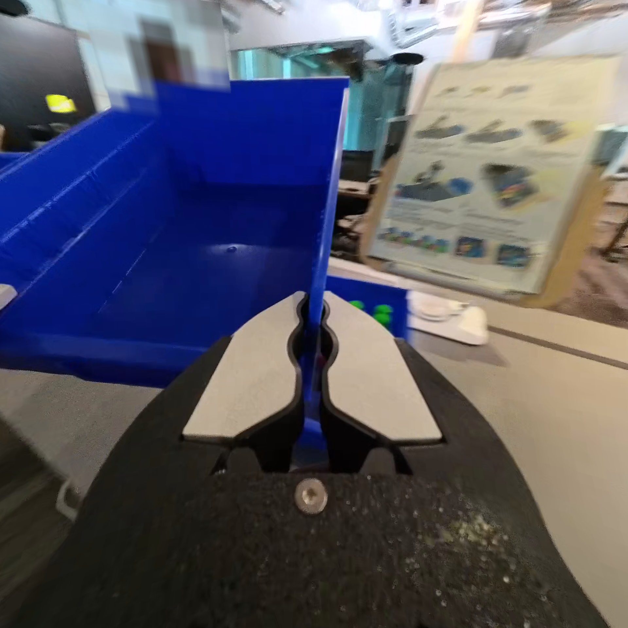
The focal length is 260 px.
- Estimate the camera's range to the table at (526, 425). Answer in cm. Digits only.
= 37.1
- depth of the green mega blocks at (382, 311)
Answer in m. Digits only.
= 0.458
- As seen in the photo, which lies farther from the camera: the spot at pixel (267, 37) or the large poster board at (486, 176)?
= spot at pixel (267, 37)
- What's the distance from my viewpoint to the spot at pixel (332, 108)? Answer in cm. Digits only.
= 27.2
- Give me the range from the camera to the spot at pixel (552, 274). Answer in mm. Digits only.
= 415
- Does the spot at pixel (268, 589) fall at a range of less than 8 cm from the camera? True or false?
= true
